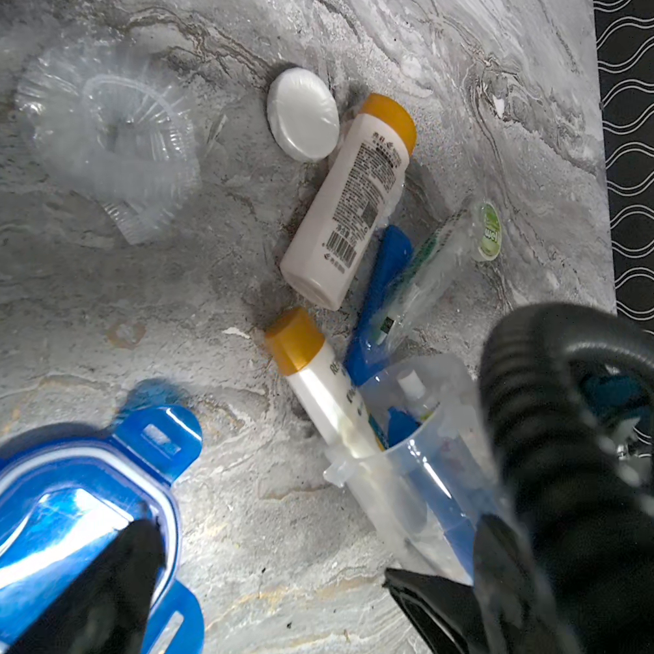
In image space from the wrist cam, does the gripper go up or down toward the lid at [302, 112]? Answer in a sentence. For pointing at the lid at [302, 112], the required shift in the wrist image is up.
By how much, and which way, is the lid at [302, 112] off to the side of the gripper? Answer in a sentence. For the fingers to line up with the lid at [302, 112], the hand should shift 0.3 inches to the left.
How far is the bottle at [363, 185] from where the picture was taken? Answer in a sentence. Along the camera's viewing axis, the bottle at [363, 185] is 9.7 inches out.
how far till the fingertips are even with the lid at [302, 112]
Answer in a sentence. Counting only the direction the gripper points, the lid at [302, 112] is ahead of the jaw tips by 7.4 inches.
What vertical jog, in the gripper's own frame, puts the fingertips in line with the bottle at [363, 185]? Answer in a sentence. The up/down move of the end effector in its own frame that lines it up with the bottle at [363, 185] is 1.2 inches up.
